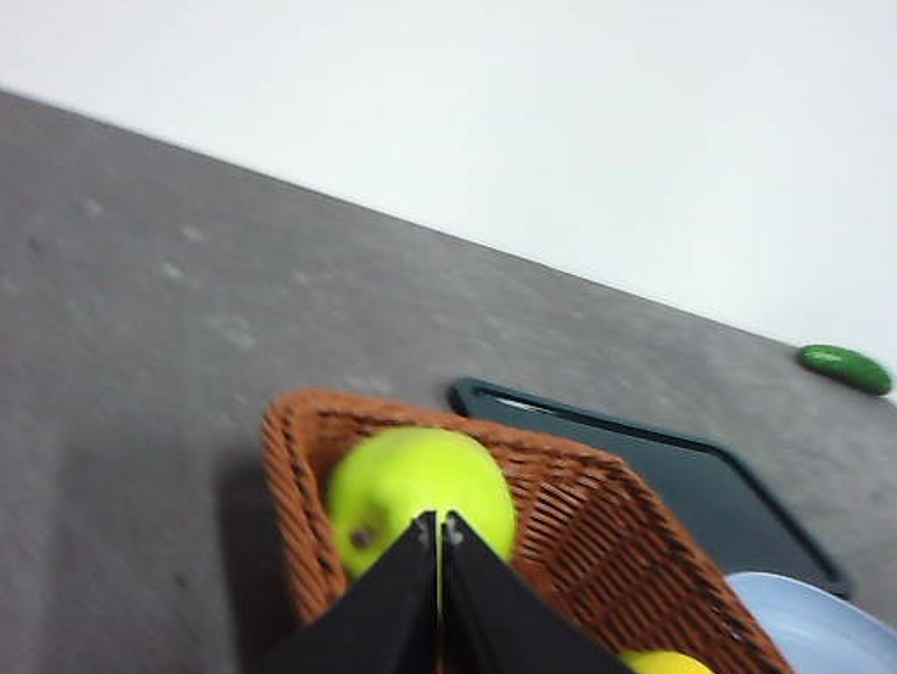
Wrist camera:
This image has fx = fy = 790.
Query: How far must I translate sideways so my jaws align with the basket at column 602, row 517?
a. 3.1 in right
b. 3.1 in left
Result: a
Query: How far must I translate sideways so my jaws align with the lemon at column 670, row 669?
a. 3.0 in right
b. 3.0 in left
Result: a
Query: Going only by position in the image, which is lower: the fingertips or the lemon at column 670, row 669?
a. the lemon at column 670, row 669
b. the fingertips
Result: a
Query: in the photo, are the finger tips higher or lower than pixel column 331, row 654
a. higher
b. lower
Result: a
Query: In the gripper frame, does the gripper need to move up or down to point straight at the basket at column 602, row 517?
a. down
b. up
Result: a
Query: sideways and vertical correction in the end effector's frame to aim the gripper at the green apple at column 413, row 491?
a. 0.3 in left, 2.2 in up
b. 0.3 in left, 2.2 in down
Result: b
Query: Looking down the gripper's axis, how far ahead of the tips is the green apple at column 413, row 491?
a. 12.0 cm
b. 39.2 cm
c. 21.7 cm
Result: a
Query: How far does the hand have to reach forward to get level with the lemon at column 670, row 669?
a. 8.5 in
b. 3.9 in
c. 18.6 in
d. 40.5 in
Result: b
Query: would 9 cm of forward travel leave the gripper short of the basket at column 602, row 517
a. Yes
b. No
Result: a
